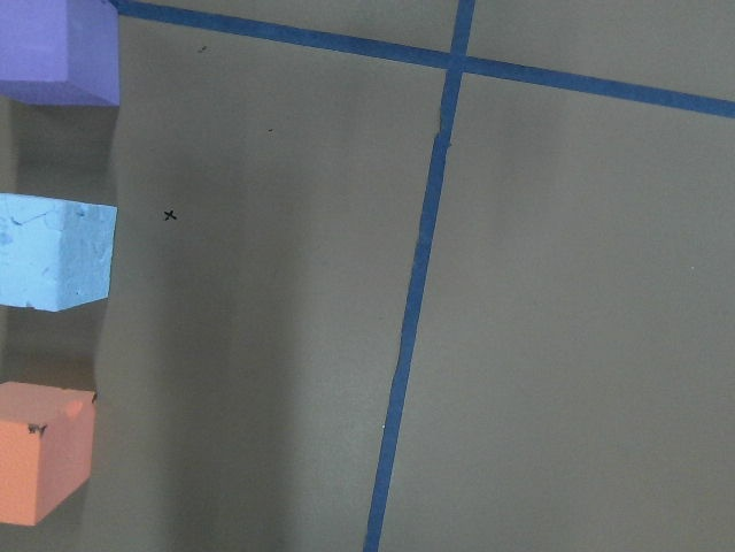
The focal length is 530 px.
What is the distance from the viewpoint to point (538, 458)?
0.363 m

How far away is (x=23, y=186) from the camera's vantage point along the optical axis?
340mm

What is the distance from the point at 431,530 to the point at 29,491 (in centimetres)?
24.9

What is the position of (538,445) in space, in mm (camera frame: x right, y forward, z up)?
(115, 362, -117)

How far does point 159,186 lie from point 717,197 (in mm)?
363

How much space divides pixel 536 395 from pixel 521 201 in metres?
0.130

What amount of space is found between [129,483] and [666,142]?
42.2 cm

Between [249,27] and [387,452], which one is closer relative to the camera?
[249,27]

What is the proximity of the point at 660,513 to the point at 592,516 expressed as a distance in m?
0.048

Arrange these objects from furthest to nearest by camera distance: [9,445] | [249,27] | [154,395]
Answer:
[154,395] > [249,27] > [9,445]

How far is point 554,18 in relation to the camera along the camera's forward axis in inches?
13.18

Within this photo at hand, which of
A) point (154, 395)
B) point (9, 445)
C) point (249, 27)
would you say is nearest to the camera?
point (9, 445)

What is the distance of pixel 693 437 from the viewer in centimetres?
36.3

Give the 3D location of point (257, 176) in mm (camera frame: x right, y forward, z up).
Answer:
(-71, 342, 63)

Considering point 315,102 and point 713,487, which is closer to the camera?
point 315,102

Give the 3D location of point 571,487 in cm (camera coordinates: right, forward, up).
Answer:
(13.9, 36.5, -14.6)

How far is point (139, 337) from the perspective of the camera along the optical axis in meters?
0.350

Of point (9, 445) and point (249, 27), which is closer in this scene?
point (9, 445)

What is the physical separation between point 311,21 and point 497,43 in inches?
4.65

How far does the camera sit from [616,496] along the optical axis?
0.366m

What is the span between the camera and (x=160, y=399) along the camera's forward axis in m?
0.355

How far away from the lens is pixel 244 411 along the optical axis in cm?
35.6

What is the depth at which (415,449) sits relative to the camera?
36.1 cm
